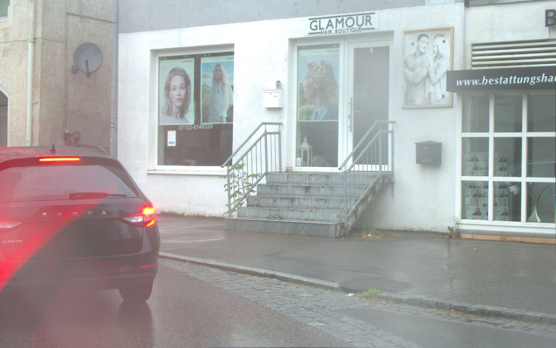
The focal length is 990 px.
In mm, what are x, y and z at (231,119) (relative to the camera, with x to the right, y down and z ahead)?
(-850, -970, 18849)

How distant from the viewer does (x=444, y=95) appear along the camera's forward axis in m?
15.9

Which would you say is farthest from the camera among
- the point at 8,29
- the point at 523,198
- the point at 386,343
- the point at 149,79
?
the point at 8,29

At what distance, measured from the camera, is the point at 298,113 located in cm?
1772

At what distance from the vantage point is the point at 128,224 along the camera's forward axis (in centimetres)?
834

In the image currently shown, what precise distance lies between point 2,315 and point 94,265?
0.83 metres

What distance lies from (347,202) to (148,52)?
6.34m

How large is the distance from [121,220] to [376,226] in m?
8.92

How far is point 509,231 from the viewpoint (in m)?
14.9

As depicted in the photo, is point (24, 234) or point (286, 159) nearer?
point (24, 234)

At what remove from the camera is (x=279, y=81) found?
1788cm

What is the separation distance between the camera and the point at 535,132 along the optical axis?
707 inches

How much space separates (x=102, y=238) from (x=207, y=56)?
11.4 metres

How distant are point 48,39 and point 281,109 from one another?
22.1 feet

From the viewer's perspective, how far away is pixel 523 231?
48.5 ft

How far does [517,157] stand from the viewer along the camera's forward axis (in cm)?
1560

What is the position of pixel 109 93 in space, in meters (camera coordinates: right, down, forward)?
(-3.97, -1.81, 23.58)

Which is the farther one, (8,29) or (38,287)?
(8,29)

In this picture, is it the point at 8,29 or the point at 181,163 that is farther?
the point at 8,29

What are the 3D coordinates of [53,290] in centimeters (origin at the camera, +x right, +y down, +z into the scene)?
(-182, 97, 811)

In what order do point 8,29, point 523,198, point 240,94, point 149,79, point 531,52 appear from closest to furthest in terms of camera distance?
1. point 531,52
2. point 523,198
3. point 240,94
4. point 149,79
5. point 8,29

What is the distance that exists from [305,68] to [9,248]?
10.4 metres

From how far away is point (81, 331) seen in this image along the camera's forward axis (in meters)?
8.17
